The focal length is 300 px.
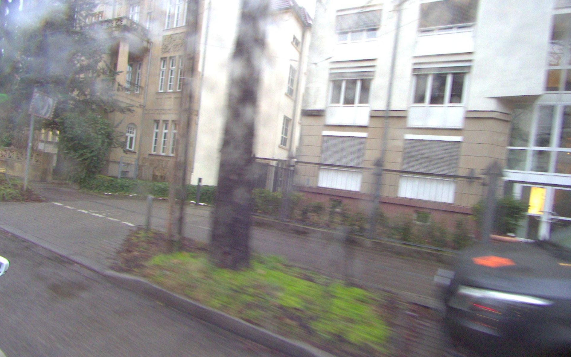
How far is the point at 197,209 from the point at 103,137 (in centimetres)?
498

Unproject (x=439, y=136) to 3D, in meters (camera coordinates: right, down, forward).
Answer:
(6.33, -1.67, 12.19)

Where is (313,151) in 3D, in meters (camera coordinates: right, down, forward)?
(1.37, -1.26, 14.59)

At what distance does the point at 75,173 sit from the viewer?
1261cm

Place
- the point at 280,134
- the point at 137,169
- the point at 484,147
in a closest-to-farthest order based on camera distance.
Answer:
1. the point at 484,147
2. the point at 137,169
3. the point at 280,134

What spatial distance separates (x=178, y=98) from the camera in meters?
4.67

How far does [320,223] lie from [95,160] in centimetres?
996

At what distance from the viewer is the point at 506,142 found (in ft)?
37.9

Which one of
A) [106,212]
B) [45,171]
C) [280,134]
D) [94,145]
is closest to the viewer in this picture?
[106,212]

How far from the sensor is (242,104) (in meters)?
4.33

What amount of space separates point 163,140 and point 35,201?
438 inches

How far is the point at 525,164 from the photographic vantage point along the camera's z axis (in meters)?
12.4

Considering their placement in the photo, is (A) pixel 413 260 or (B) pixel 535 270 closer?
(B) pixel 535 270

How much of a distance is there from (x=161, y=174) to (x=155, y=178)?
4.99 feet

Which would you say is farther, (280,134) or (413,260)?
(280,134)

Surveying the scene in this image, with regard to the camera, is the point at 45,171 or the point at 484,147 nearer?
the point at 484,147

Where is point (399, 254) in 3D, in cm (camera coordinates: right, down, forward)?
(273, 175, 705)

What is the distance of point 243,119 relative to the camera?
4.32 m

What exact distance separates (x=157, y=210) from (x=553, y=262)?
9905 mm

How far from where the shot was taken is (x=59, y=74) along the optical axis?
45.3 feet

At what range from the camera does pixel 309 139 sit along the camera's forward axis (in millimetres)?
14749

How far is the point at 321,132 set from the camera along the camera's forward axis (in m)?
14.5

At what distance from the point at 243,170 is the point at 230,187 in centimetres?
31
